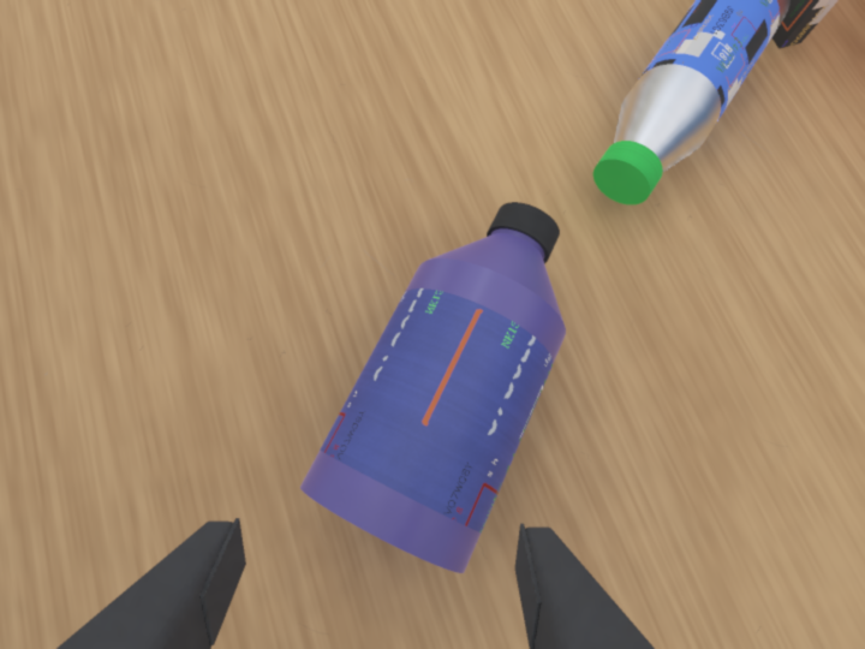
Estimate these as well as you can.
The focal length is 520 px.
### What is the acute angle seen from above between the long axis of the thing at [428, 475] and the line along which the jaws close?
65°

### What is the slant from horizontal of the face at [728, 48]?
17°

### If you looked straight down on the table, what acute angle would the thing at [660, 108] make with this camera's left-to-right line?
55°

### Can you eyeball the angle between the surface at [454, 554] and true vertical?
39°

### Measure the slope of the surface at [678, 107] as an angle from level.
20°

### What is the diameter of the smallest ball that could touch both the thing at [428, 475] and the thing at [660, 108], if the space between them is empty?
0.050m

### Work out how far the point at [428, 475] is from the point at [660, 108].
0.204m

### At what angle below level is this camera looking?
73°

